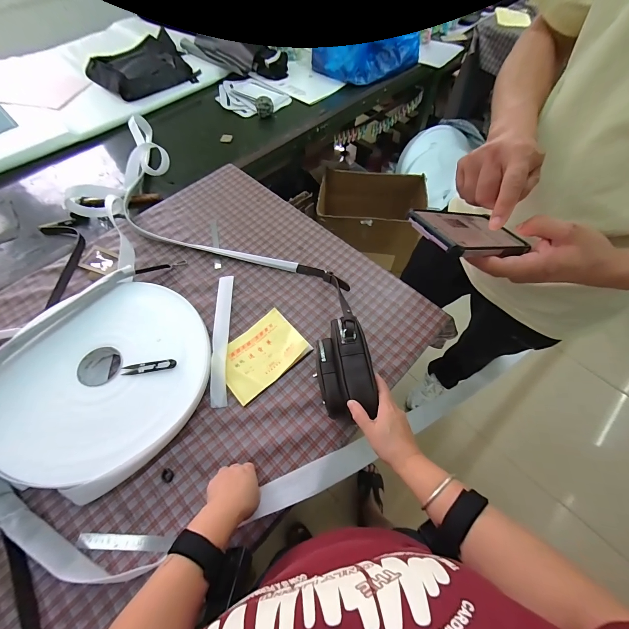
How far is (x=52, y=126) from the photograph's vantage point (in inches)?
43.73

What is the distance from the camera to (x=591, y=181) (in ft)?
1.243

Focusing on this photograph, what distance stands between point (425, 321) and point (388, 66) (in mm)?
1193

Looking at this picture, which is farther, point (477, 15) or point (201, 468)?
point (477, 15)

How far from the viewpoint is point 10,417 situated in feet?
1.728

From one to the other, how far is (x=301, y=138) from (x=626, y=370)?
197.0cm

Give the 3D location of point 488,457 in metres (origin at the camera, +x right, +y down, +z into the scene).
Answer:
(0.724, 0.593, 1.217)

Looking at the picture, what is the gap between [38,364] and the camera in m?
0.571

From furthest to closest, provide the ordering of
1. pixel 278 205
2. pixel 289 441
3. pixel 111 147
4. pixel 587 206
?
1. pixel 111 147
2. pixel 278 205
3. pixel 289 441
4. pixel 587 206

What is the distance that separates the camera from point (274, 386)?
581 mm

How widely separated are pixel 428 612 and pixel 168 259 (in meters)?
0.796

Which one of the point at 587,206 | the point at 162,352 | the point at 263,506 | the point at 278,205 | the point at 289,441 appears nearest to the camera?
the point at 587,206

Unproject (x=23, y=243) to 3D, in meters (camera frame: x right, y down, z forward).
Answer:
(-0.904, -0.221, 0.910)

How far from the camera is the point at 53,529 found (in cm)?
46.6

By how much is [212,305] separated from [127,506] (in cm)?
39.7

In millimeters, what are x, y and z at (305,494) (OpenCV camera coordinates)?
(-16, 300, 489)

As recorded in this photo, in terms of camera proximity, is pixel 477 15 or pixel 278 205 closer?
pixel 278 205

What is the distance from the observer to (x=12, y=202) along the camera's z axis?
94.6 cm

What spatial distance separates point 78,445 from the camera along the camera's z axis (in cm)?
50.2

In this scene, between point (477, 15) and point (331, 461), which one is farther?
point (477, 15)

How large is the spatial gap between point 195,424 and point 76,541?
0.765 ft

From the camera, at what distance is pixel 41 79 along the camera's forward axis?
4.254ft

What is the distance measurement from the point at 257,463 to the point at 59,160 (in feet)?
4.286
